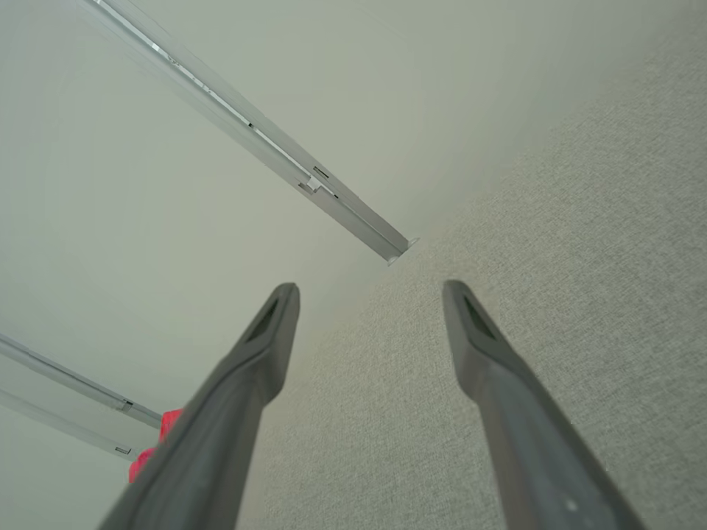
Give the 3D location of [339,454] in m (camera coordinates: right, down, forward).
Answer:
(-0.012, 0.166, 0.318)

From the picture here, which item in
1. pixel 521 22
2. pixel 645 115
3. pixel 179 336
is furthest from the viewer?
pixel 179 336

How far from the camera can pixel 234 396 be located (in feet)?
0.241

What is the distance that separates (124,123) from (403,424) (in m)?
0.770

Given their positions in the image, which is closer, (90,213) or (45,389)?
(90,213)

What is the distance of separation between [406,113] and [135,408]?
122.9 cm

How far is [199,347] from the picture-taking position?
3.420ft

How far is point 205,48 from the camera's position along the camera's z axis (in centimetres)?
63.6

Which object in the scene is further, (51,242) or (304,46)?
(51,242)

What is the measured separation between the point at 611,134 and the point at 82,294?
1.158 meters

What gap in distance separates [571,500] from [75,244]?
3.564 ft

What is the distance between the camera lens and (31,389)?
1.021 metres

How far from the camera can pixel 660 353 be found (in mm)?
172

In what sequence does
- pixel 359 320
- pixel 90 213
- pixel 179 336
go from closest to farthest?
pixel 359 320
pixel 90 213
pixel 179 336

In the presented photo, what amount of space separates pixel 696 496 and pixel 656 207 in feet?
0.529

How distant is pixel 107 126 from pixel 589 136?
0.823 metres

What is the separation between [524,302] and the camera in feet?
0.840

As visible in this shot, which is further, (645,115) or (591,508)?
(645,115)

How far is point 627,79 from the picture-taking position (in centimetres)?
33.1

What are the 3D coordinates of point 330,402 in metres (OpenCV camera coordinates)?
(-0.024, 0.144, 0.382)

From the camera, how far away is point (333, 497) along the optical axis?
0.957ft

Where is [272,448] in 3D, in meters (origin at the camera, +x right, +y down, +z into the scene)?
(-0.096, 0.217, 0.428)

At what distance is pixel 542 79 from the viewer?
624 mm
